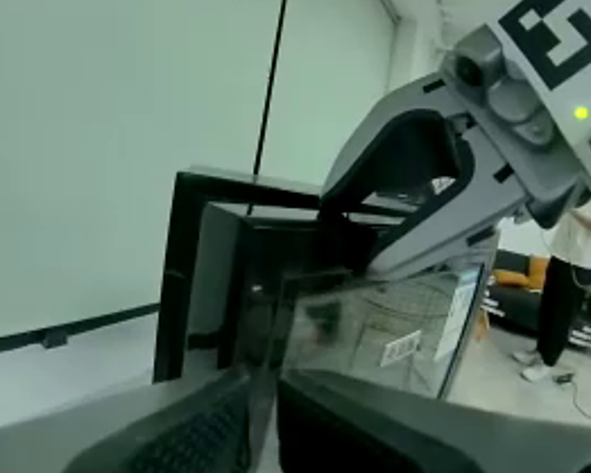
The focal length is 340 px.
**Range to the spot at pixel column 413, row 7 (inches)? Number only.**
99.1

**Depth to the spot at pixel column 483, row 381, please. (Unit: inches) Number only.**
80.8

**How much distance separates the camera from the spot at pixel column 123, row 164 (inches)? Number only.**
38.0

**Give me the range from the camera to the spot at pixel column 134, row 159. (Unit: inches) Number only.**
39.1

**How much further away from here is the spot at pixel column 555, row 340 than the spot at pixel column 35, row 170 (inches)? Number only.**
56.8

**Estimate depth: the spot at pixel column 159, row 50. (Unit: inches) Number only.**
37.2

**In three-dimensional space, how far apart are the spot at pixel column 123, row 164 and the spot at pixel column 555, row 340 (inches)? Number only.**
113.2

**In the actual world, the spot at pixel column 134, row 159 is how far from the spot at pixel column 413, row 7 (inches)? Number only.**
108.7

